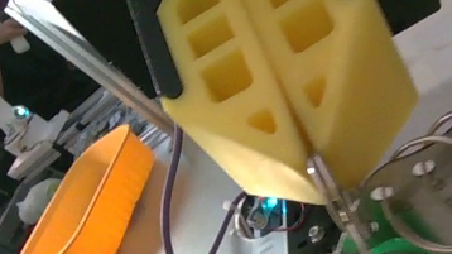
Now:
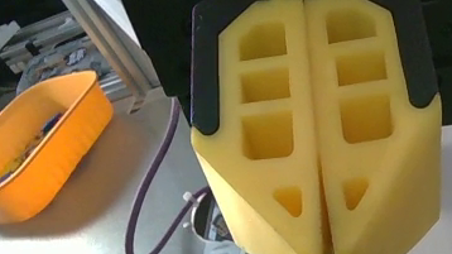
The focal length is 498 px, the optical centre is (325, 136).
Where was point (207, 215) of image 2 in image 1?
[246, 215]
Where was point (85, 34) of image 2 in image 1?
[118, 99]
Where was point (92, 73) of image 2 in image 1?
[126, 126]
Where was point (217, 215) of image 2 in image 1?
[257, 213]
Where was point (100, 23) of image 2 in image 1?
[118, 77]
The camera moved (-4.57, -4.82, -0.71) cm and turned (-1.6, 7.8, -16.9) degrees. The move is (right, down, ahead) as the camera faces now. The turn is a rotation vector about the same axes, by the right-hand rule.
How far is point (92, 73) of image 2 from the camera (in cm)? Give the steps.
In image 1: (126, 126)
Lens distortion: small
Without the rotation = (126, 126) rotated by (1.6, -7.8, 16.9) degrees = (57, 39)
Shift in x = 57 - 92 = -35 px
Pixels from centre = 57 - 325 = -268 px
Depth = (focal length * move right - pixels from centre * move ahead) / shift = (498 * (-4.57) - (-268) * (-0.71)) / (-35) = (-2275.86 - 190.28) / (-35) = -2466.14 / (-35) = 70.5 cm
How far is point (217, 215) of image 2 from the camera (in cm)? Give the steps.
In image 1: (257, 213)
Lens distortion: small
Without the rotation = (257, 213) rotated by (1.6, -7.8, 16.9) degrees = (169, 167)
Shift in x = 169 - 217 = -48 px
Pixels from centre = 169 - 325 = -156 px
Depth = (focal length * move right - pixels from centre * move ahead) / shift = (498 * (-4.57) - (-156) * (-0.71)) / (-48) = (-2275.86 - 110.76) / (-48) = -2386.62 / (-48) = 49.7 cm
